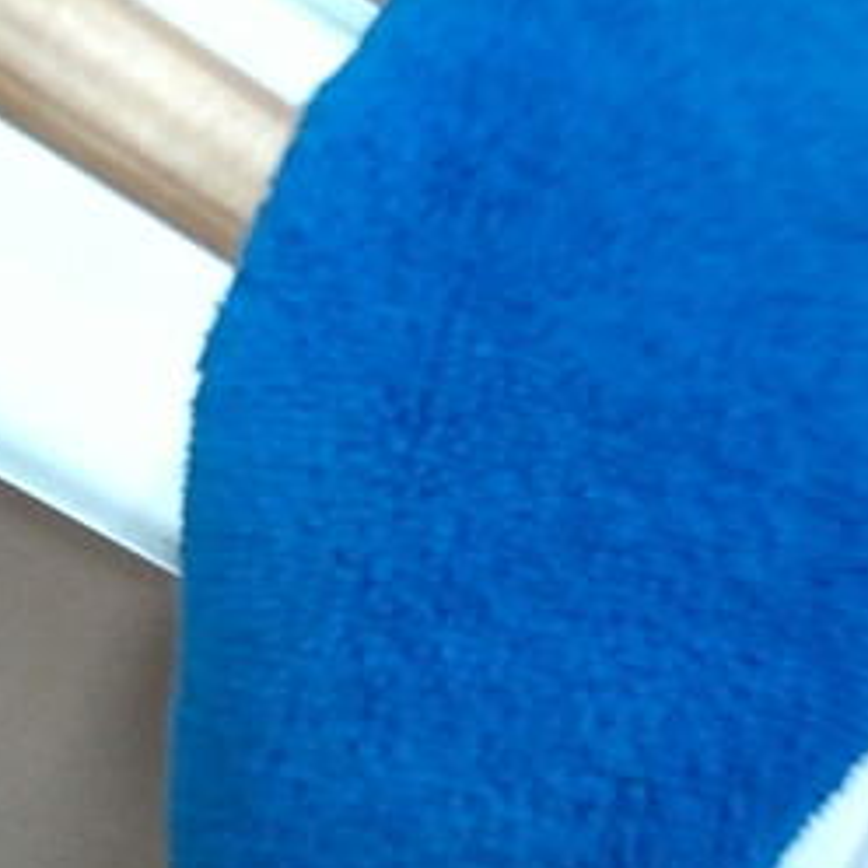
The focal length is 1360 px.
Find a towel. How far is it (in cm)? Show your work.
Position in the image: (719, 260)
Edges: (194, 441), (866, 748)
Size in pixels = √((866 − 194)² + (748 − 441)²) = 739 px
Physical size ≈ 6.0 cm
Distance from the camera = focal length × physical size / size in pixels = 1360 × 6.0 / 739 = 11.0 cm
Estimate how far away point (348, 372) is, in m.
0.11
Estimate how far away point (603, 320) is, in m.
0.12
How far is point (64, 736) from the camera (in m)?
0.24
